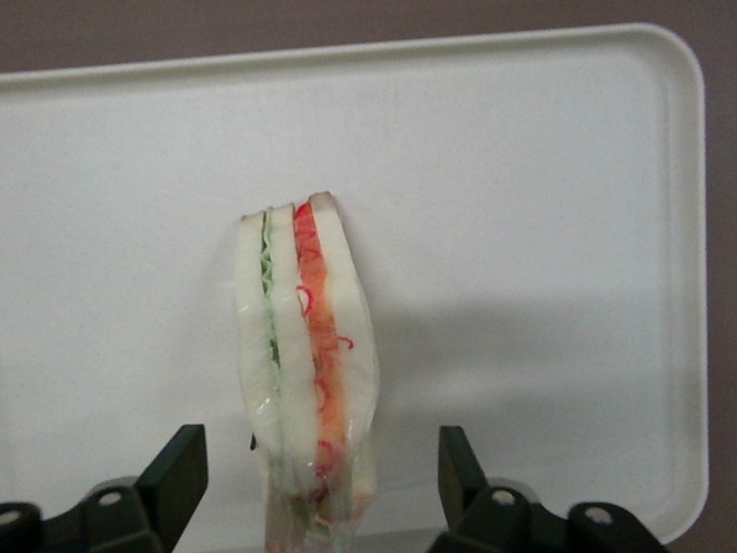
which of point (x=583, y=57) and point (x=343, y=406) does the camera see from farther away
point (x=583, y=57)
Between point (x=45, y=372) and point (x=88, y=347), how far is it?
0.026 metres
What's the camera's distance to point (x=88, y=347)?
0.239 metres
What's the depth to point (x=354, y=166)?
0.238 metres
How far is point (x=537, y=422) from where the picture was taken?
0.254 metres
point (x=45, y=372) further than 0.1 metres from cam
Reply YES or NO.
YES
Estimate the distance from the camera to point (x=528, y=495).
0.257 metres
What's the distance between point (x=354, y=166) and point (x=343, y=406)?
0.123 metres
